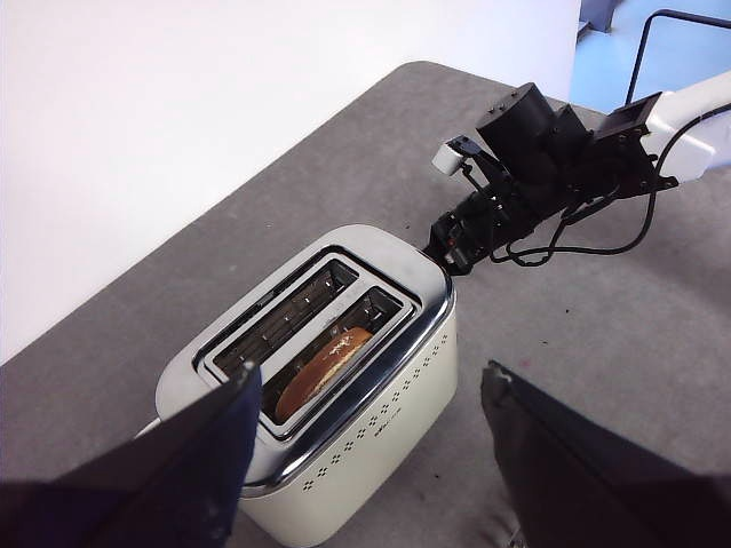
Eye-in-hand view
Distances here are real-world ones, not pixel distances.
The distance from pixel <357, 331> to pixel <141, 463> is 35.2 cm.
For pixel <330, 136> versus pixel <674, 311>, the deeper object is pixel <330, 136>.
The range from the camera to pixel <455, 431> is 54.4 cm.
